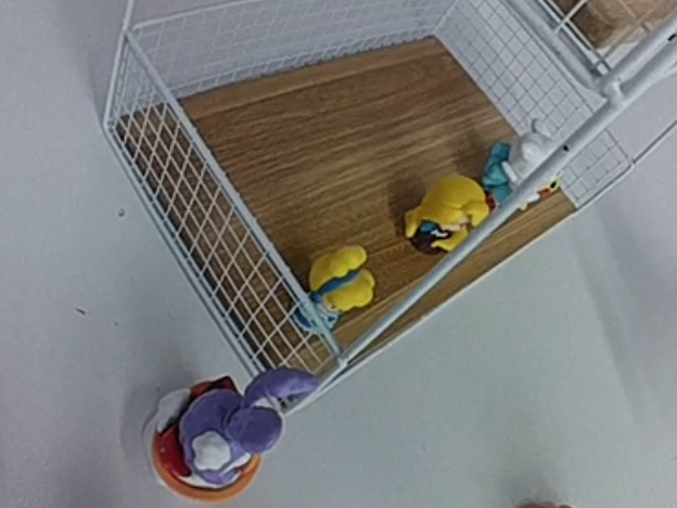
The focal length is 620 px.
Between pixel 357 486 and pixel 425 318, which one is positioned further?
pixel 425 318

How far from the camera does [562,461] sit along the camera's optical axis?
1.195ft

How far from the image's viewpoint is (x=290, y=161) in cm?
37.7

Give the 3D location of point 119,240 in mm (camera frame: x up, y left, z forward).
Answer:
(8, 118, 323)

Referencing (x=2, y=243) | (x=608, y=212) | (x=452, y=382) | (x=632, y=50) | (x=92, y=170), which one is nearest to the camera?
(x=632, y=50)

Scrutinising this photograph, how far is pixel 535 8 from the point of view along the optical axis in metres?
0.131

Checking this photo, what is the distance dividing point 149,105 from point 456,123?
0.226 metres

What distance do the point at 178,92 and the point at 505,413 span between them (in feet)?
0.939

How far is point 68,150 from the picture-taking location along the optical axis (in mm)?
335

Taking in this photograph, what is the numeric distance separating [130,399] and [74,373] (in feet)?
0.100

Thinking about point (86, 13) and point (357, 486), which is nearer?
point (357, 486)

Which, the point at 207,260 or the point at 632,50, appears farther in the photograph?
the point at 207,260

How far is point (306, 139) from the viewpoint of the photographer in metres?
0.391

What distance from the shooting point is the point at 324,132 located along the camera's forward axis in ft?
1.314

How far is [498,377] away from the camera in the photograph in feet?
1.238

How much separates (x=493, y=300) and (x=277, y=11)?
26.9 cm

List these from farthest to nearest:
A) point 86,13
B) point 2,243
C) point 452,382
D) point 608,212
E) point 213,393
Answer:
point 608,212 → point 86,13 → point 452,382 → point 2,243 → point 213,393

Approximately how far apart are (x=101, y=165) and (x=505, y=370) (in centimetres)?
27.6

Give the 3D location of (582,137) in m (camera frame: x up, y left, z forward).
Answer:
(0.027, -0.056, 0.135)

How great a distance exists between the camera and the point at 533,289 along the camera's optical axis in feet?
1.400

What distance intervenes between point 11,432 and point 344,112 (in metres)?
0.286

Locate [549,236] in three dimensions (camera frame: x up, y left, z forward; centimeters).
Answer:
(1.4, -16.2, 45.9)

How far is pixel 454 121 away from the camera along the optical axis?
45.9 centimetres
